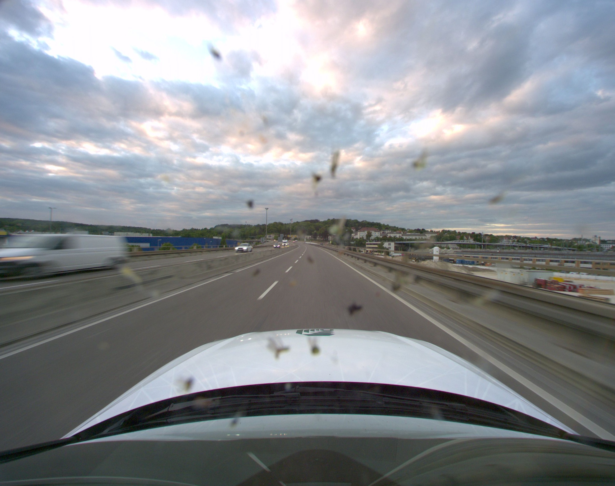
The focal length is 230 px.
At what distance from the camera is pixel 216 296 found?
6.68 metres

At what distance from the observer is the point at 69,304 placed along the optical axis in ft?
16.9

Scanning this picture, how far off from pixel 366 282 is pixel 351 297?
2.34 m

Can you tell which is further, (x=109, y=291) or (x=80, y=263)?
(x=80, y=263)

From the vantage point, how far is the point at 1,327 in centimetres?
402

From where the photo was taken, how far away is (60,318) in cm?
458

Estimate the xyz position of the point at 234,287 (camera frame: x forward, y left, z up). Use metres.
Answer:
(7.93, 2.68, -1.57)

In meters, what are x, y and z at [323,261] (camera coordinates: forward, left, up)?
(18.82, -0.98, -1.62)

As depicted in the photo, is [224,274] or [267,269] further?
[267,269]

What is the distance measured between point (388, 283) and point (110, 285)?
8522 mm

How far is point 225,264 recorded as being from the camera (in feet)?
47.0

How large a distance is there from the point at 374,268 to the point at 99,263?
14196 mm

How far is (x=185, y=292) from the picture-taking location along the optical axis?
7367 millimetres

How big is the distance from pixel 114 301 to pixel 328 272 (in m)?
8.28

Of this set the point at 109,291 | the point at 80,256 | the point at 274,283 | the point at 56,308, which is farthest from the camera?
the point at 80,256

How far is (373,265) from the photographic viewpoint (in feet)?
42.1

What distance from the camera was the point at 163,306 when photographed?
578 centimetres

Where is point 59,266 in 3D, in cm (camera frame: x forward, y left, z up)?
(1001, 1100, -106)

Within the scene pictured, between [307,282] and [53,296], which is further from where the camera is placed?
[307,282]

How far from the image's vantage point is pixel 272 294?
688 cm

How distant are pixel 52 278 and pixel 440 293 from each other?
48.6 feet

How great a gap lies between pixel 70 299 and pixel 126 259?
10.1m

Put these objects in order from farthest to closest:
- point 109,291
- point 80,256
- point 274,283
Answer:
point 80,256 > point 274,283 > point 109,291
